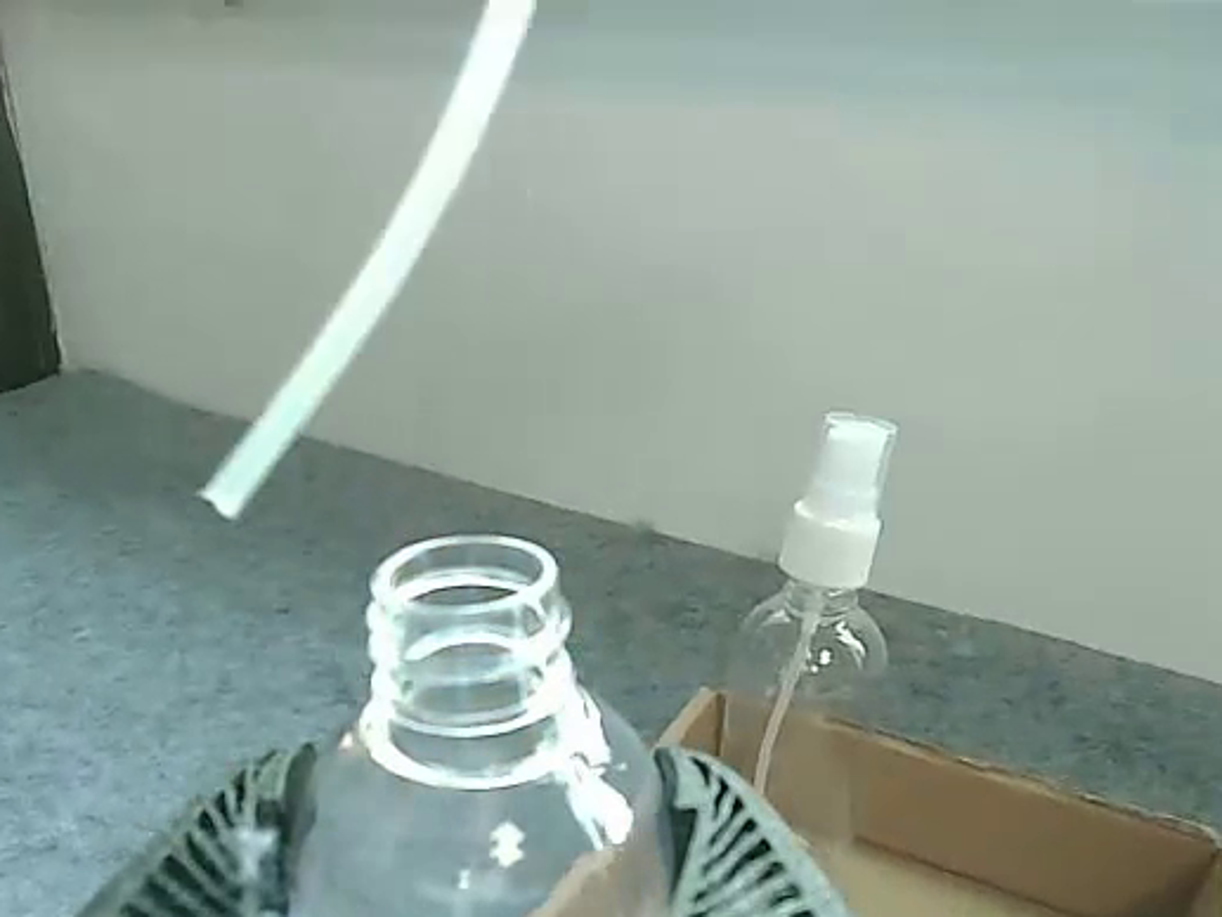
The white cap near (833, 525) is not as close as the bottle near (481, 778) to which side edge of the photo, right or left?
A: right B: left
B: left

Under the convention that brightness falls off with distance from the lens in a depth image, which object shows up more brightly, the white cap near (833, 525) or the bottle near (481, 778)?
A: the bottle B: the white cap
A: the bottle

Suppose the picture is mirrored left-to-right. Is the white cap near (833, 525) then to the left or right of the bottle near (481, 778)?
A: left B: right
A: left

